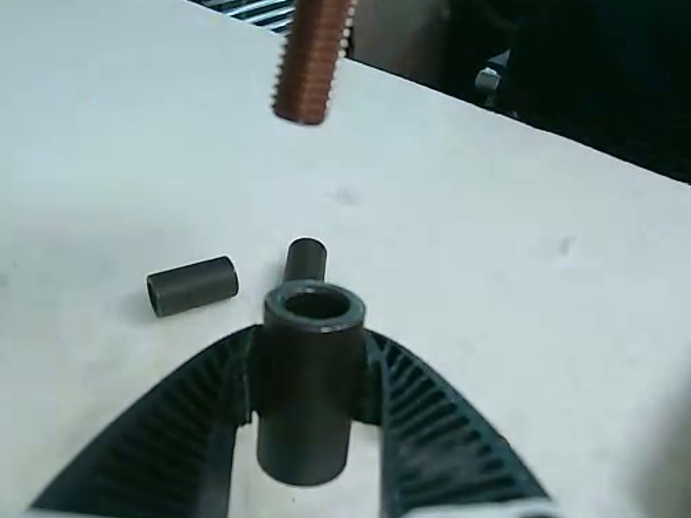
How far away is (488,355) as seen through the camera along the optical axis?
267 millimetres

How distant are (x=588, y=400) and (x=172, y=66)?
0.357 m

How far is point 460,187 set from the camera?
0.376 m

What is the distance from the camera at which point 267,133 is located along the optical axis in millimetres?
390

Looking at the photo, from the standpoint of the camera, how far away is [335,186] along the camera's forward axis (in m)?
0.355

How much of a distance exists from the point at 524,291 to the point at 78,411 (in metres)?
0.205

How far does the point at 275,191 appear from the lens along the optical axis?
33.9 centimetres

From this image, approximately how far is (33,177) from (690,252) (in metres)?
0.357

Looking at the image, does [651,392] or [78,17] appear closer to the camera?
[651,392]

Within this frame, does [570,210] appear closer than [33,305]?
No

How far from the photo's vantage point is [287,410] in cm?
11.5

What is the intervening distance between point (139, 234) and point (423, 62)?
1.458 metres

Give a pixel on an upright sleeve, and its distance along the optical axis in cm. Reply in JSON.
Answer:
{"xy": [311, 390], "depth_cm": 11.3}

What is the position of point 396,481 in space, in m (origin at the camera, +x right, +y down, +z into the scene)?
(0.007, 0.031, 0.086)

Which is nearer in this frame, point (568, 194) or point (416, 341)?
point (416, 341)

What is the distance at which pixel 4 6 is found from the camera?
0.497m

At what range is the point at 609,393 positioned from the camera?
0.854 ft

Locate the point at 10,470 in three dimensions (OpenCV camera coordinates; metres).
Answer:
(-0.103, 0.065, 0.190)
